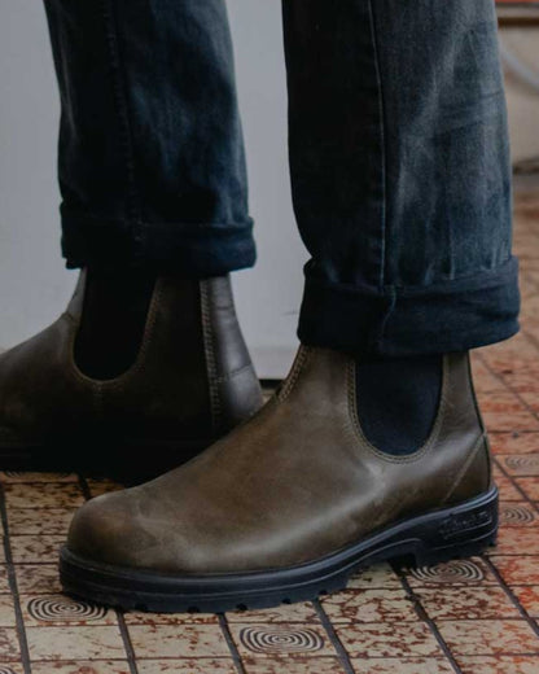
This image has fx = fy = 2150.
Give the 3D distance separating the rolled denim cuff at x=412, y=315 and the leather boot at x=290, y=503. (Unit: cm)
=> 14.4 cm
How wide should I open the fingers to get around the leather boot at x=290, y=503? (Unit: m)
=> 0.125 m
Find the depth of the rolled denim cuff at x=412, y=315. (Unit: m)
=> 1.375 m
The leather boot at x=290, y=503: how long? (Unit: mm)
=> 287 mm
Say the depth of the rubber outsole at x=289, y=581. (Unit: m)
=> 1.377 m
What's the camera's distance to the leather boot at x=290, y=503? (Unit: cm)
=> 138.6 cm
